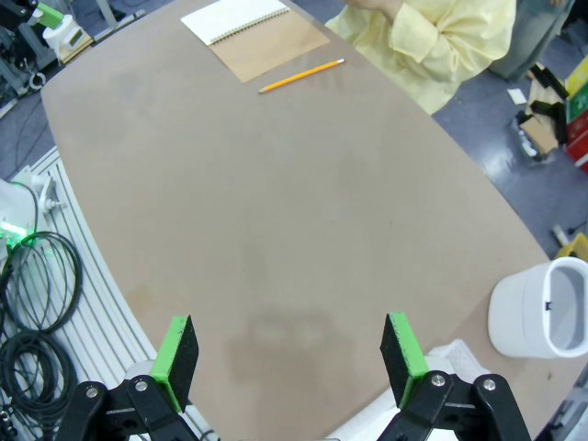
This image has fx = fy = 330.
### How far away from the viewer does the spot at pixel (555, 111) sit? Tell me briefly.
It's about 64.6 in away.

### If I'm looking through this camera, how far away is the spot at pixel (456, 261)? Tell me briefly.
About 18.7 in from the camera.

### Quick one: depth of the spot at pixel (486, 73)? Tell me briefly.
Maybe 70.8 in.

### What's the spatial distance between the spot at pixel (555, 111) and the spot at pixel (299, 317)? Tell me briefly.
About 90.6 in apart.

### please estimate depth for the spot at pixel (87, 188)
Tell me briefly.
The camera is 19.6 in from the spot at pixel (87, 188).

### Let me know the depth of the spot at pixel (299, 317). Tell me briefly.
Close to 17.6 in.

